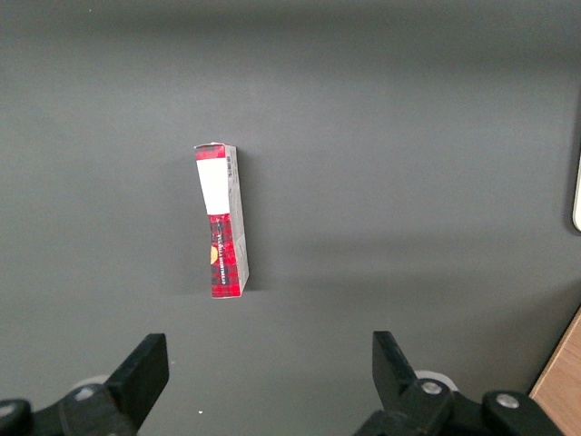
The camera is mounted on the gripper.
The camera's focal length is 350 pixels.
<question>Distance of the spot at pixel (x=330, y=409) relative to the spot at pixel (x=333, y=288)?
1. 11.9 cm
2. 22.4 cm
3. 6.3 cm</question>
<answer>2</answer>
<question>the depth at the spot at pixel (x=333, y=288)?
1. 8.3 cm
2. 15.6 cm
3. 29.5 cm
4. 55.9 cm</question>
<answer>4</answer>
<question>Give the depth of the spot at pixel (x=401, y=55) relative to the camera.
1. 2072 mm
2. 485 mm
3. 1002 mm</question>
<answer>2</answer>
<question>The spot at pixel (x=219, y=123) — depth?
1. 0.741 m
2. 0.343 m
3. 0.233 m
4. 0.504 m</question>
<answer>4</answer>
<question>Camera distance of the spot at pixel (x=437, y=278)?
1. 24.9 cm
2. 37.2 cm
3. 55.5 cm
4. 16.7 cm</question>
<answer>3</answer>
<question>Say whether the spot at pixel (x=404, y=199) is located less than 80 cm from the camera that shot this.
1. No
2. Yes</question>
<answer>2</answer>
